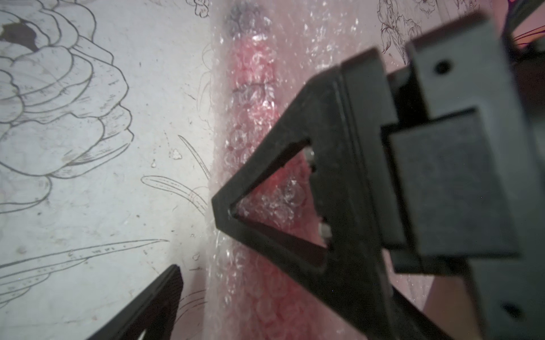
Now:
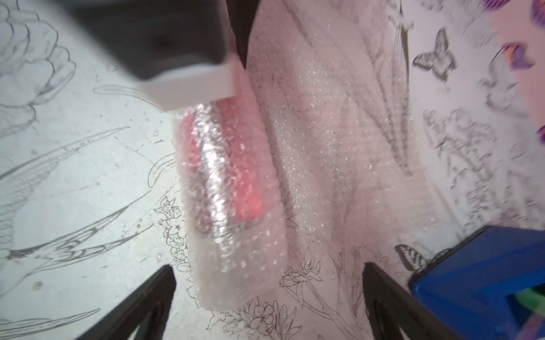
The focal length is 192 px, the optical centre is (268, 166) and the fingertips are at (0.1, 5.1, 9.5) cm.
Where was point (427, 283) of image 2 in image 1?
out of view
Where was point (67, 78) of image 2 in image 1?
[115, 151]
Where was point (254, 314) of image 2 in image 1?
out of view
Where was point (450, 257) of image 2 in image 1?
out of view
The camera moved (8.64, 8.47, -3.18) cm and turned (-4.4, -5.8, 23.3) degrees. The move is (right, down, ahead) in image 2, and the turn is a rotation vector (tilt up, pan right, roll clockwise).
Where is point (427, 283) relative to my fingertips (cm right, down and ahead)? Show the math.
Same point in image 1: out of view, so can't triangulate
Depth by eye ≈ 19.6 cm
Right of the camera ≈ 16.3 cm
Down from the camera ≈ 11.2 cm
Offset = (right, down, depth) - fingertips = (16.3, 11.2, 19.6) - (0.1, 5.1, 9.5) = (16.2, 6.1, 10.1) cm
Would closing now pinch that exact spot? no
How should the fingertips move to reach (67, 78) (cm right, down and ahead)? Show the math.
Same point in image 1: (115, 151)
Lens distortion: small
Without the rotation = (115, 151) rotated by (4.4, 5.8, -23.3) degrees = (148, 192)
Shift in y = 192 - 78 = 114 px
Pixels from centre = 192 - 166 = 26 px
Depth = (focal length · move down - pixels from centre · move ahead) / shift = (192 · 8.47 - 26 · (-3.18)) / 114 = (1626.24 - (-82.68)) / 114 = 1708.92 / 114 = 15.0 cm
Right of the camera ≈ -15.8 cm
Down from the camera ≈ -6.5 cm
Offset = (right, down, depth) - fingertips = (-15.8, -6.5, 15.0) - (0.1, 5.1, 9.5) = (-15.9, -11.6, 5.5) cm
Would closing now pinch that exact spot? no
